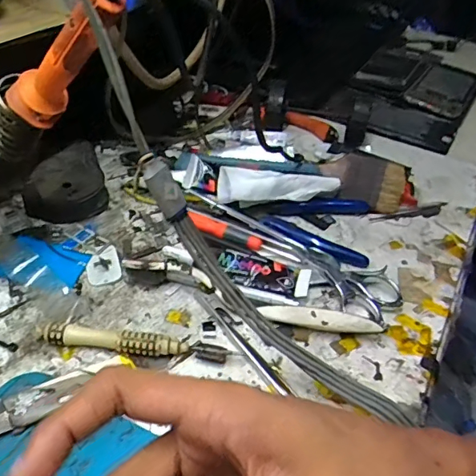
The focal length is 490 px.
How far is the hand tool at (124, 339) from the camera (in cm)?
30.8
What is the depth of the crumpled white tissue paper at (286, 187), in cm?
42.5
